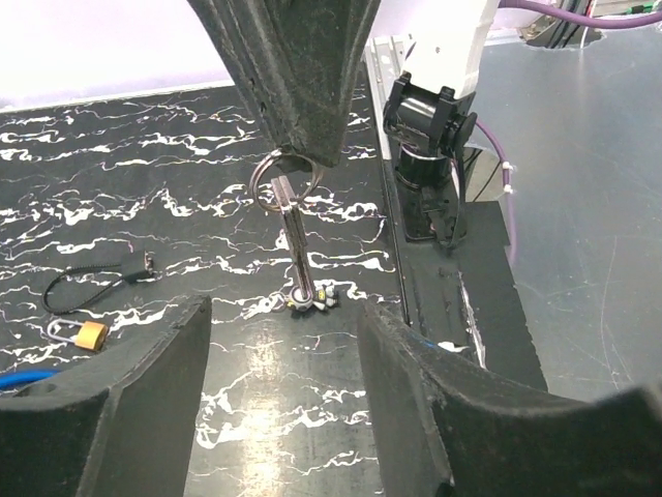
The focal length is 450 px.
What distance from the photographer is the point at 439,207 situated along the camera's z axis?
54.7cm

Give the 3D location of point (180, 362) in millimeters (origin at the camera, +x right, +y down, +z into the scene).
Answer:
(-37, 28, 106)

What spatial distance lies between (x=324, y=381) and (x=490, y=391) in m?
0.394

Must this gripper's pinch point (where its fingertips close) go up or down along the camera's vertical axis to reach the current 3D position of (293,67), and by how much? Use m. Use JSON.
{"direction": "up", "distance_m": 0.059}

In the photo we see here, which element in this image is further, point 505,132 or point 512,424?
point 505,132

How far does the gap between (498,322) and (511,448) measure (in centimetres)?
45.7

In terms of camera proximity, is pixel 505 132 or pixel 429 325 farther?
pixel 505 132

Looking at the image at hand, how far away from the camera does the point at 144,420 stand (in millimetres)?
80

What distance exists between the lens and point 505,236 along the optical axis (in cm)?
53.5

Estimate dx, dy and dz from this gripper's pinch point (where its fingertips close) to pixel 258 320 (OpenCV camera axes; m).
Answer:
(-0.065, 0.060, 0.341)

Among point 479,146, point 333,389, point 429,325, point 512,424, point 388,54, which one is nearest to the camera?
point 512,424

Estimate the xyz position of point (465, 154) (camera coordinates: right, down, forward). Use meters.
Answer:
(0.174, -0.121, 0.600)

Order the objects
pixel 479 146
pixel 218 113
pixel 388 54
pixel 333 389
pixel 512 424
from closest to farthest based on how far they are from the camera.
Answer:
1. pixel 512 424
2. pixel 333 389
3. pixel 479 146
4. pixel 218 113
5. pixel 388 54

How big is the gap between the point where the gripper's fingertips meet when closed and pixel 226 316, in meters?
0.364

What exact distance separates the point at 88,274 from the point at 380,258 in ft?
1.174

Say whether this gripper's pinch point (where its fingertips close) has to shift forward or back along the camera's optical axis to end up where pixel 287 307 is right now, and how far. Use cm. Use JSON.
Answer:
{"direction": "forward", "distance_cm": 34.8}

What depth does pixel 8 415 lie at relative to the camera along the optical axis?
0.132 feet

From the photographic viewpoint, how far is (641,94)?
0.649m

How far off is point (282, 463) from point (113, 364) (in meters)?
0.373

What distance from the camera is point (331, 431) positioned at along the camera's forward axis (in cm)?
42.6

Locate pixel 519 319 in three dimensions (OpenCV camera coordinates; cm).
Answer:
(19.4, 7.3, 48.0)

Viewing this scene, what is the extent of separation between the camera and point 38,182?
0.615m

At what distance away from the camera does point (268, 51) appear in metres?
0.095

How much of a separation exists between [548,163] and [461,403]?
1.961 ft

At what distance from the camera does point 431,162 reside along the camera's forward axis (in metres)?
0.520

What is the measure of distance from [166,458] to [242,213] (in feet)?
1.607

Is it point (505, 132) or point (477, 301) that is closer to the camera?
point (477, 301)
